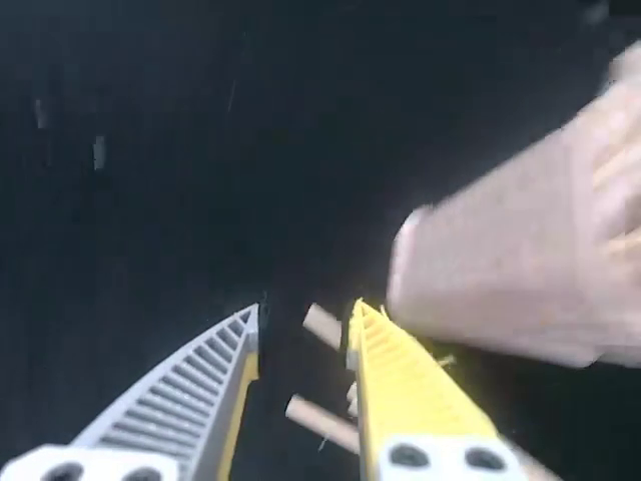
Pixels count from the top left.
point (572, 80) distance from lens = 30.8 cm
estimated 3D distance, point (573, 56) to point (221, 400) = 33.4 cm
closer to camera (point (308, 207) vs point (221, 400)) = point (221, 400)
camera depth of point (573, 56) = 31.1 cm
